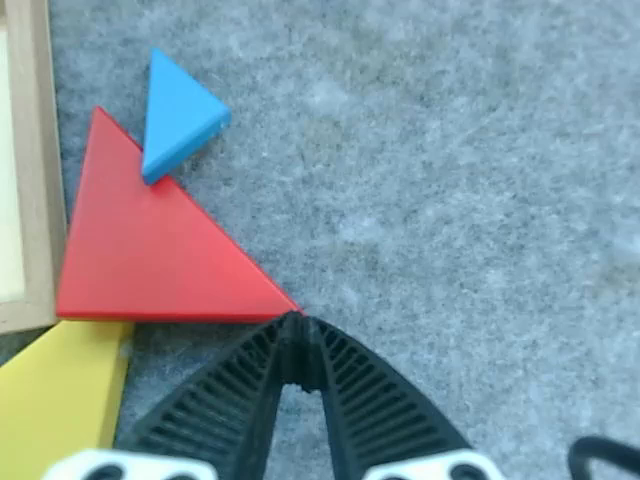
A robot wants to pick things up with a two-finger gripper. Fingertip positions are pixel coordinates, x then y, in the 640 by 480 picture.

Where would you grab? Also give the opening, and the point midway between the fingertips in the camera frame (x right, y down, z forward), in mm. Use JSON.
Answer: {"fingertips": [[64, 184], [247, 179]], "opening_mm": 59, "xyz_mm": [-55, -18, 140]}

